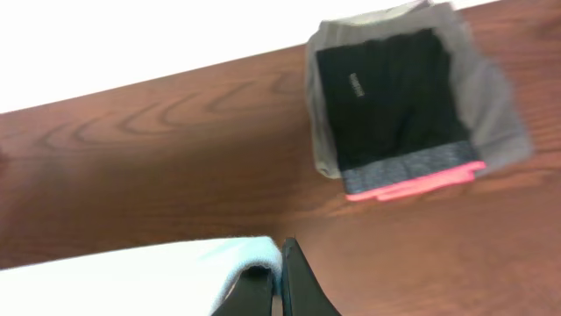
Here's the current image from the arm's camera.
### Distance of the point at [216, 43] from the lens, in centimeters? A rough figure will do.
~55 centimeters

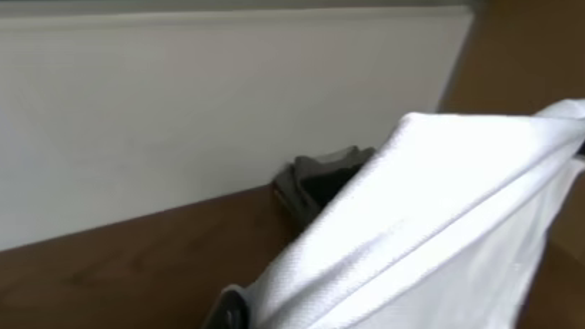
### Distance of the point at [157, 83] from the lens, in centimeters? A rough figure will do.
~70 centimeters

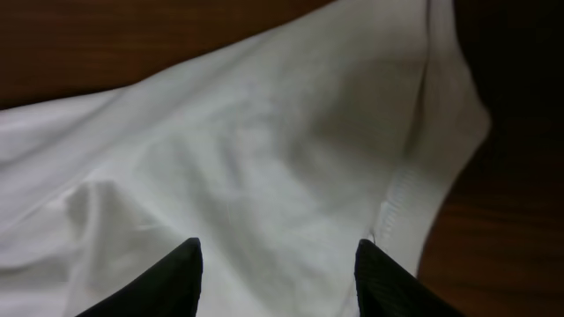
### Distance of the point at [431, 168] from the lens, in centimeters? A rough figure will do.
~14 centimeters

